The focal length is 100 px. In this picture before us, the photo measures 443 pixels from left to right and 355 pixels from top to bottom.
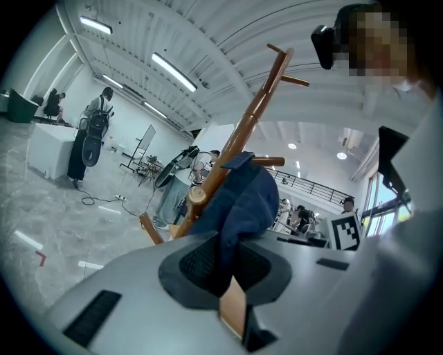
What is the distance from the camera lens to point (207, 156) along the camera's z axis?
159.9 centimetres

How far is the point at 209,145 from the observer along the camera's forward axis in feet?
10.36

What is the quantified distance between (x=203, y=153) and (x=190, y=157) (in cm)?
19.7

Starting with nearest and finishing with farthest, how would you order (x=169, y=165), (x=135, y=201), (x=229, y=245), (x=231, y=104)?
(x=229, y=245)
(x=169, y=165)
(x=135, y=201)
(x=231, y=104)

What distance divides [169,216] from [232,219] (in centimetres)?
179.1

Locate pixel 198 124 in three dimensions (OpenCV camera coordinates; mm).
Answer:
(-882, -2166, 3811)

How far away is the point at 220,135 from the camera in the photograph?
3309 millimetres

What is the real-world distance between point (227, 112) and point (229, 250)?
126.08 inches

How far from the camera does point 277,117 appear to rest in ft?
5.41

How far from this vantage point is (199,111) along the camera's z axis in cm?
312.0

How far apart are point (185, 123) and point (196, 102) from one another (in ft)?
6.06

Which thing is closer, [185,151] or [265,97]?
[265,97]

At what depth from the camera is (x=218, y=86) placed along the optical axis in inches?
74.05

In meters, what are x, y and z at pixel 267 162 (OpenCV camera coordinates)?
(0.080, -0.027, 0.169)

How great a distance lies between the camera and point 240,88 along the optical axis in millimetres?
1551

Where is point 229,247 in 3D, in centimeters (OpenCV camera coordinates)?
(0.8, 6.7, 9.1)

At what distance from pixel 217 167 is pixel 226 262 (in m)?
0.13

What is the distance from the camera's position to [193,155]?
5.008ft

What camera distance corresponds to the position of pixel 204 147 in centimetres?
311.6

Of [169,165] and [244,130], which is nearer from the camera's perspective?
[244,130]

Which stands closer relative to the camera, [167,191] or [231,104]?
[167,191]

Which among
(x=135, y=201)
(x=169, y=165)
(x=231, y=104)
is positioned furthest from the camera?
(x=231, y=104)

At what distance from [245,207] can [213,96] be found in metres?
3.05
